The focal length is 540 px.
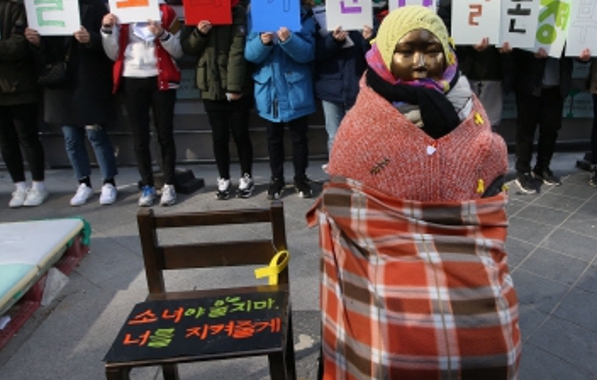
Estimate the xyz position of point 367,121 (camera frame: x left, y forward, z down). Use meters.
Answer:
(-0.26, 1.99, -0.26)

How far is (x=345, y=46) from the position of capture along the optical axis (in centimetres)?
483

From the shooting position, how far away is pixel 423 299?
173 cm

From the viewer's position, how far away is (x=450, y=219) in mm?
1843

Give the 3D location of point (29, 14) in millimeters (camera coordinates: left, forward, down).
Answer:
(2130, 4734, -1424)

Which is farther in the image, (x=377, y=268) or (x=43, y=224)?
(x=43, y=224)

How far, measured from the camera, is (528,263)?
12.7 ft

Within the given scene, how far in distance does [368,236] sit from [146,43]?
12.6 ft

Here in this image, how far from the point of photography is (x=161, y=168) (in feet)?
19.4

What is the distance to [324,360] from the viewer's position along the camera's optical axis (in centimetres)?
203

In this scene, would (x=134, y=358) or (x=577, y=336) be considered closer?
(x=134, y=358)

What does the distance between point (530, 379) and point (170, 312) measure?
1.82m

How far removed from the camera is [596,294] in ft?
11.1

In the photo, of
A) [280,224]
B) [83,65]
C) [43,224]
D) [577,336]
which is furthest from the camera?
[83,65]

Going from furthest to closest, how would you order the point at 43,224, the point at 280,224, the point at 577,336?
the point at 43,224 → the point at 577,336 → the point at 280,224

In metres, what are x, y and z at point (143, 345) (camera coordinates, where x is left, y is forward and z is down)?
(0.54, 2.07, 0.56)

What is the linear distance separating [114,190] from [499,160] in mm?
4516

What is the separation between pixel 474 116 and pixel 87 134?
460 centimetres

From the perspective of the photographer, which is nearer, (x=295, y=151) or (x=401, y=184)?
(x=401, y=184)

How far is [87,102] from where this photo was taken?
5.29 m

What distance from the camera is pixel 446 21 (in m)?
4.83

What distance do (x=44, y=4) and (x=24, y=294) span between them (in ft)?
7.82

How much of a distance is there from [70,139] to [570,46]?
15.9ft
